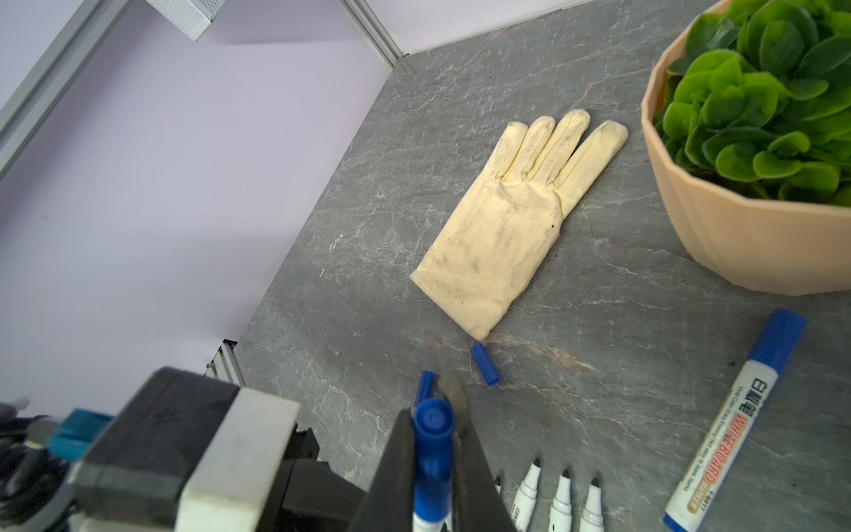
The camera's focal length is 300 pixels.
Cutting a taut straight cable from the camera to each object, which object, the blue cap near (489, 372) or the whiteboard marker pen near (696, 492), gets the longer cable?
The blue cap

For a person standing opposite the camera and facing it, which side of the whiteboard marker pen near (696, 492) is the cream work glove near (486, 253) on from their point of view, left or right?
Right

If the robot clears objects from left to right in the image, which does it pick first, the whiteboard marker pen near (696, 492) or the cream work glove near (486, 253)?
The cream work glove

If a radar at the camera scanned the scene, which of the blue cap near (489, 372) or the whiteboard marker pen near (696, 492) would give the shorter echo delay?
The whiteboard marker pen

